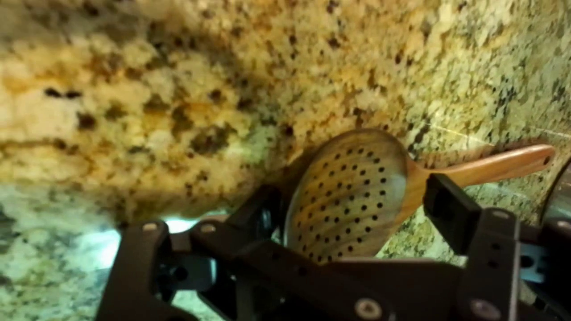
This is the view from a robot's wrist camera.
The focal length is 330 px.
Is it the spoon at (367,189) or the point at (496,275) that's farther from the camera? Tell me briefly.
That would be the spoon at (367,189).
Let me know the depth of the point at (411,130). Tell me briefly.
About 18.5 cm.
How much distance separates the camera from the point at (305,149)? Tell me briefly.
I'd estimate 15.1 cm.
